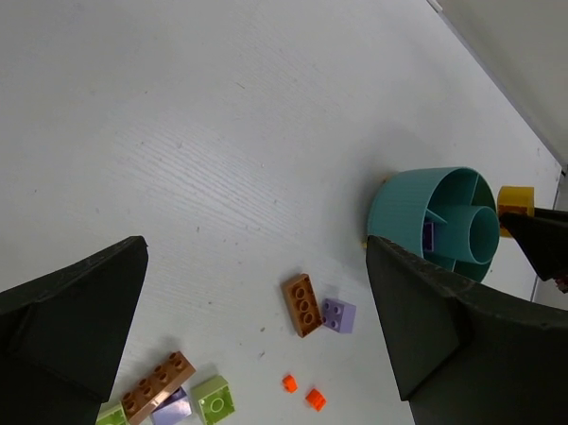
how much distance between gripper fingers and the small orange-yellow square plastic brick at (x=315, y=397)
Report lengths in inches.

13.6 in

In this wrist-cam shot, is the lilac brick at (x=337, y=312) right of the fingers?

yes

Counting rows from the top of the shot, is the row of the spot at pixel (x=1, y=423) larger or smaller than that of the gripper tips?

larger

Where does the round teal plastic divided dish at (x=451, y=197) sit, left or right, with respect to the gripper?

right

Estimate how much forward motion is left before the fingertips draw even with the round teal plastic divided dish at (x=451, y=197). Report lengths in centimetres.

19.5 cm

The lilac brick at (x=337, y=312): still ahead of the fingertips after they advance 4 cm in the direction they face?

yes

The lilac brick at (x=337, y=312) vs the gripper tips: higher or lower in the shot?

lower

